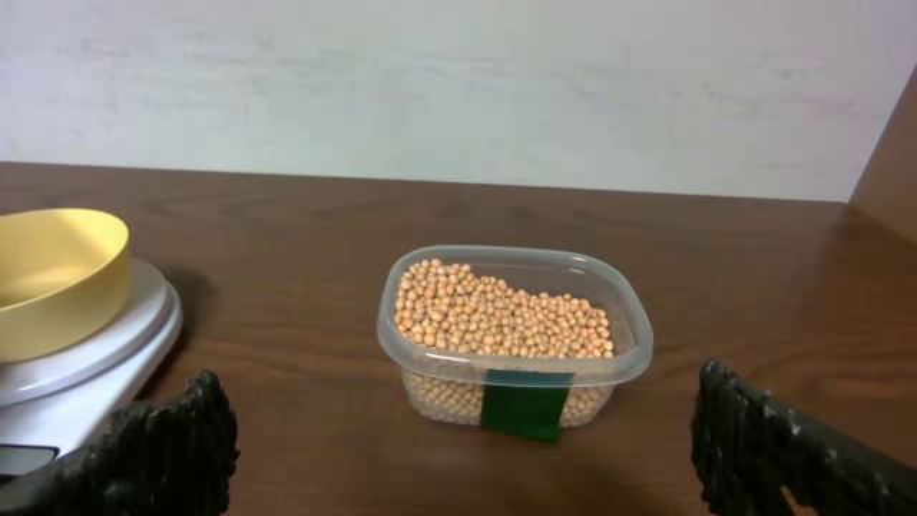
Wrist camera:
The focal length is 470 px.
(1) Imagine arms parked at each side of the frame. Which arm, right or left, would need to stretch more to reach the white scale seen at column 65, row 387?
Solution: right
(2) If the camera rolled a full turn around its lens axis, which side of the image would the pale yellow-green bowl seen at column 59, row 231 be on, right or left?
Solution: left
